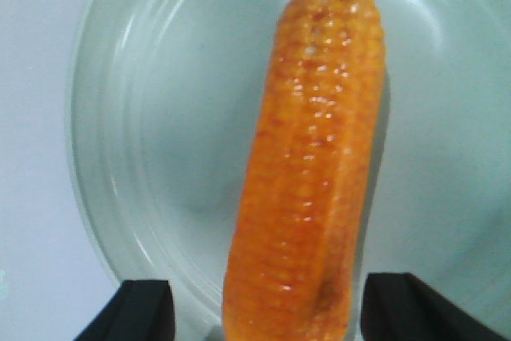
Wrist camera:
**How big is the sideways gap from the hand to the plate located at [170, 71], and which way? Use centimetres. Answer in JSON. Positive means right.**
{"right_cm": -3.9}

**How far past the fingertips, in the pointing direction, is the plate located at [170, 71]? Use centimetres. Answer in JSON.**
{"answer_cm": 8.1}

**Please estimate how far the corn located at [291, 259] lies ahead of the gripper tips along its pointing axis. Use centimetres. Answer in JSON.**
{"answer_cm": 1.2}

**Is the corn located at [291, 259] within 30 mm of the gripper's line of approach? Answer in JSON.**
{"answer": true}

